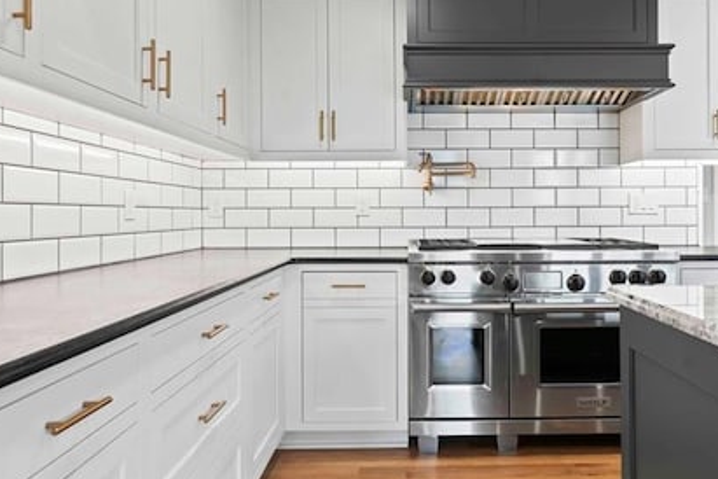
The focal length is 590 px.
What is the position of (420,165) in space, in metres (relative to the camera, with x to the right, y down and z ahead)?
(0.35, -0.42, 3.26)

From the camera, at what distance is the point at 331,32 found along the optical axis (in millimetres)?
3016

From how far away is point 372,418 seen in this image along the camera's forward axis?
110 inches

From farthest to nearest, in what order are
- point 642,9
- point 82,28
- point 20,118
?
point 642,9 → point 20,118 → point 82,28

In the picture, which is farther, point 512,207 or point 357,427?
point 512,207

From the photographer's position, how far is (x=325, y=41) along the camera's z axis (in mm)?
3023

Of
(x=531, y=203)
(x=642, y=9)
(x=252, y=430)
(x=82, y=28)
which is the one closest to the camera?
(x=82, y=28)

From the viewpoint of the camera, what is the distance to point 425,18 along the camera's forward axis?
9.23ft

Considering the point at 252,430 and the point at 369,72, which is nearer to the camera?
the point at 252,430

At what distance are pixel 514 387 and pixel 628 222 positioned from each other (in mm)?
1265

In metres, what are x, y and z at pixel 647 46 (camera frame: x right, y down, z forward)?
(1.39, -0.93, 2.67)

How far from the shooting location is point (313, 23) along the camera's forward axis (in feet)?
9.93

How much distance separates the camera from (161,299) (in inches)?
57.4

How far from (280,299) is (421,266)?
66 centimetres

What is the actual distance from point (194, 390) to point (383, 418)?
4.51 ft

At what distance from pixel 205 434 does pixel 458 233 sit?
1.99 m

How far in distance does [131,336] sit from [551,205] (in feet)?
8.55

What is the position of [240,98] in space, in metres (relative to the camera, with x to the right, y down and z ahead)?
(-0.57, -0.70, 2.94)

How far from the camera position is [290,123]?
308 centimetres

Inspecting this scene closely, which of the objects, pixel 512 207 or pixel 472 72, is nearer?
pixel 472 72

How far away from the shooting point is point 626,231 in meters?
3.26

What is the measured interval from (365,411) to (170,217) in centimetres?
132

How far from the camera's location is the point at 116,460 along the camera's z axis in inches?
46.9
